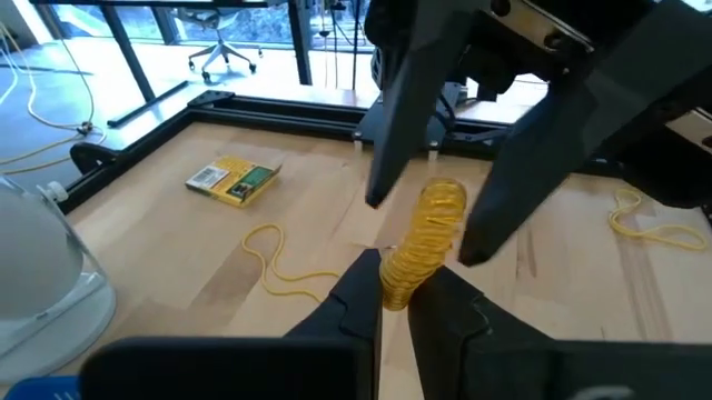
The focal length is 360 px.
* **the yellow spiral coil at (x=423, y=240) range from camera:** 76 mm.
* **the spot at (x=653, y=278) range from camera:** 327 mm.
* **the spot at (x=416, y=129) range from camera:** 86 mm.
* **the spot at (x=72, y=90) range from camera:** 2998 mm.
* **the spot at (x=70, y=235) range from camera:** 300 mm.
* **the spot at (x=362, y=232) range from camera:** 394 mm.
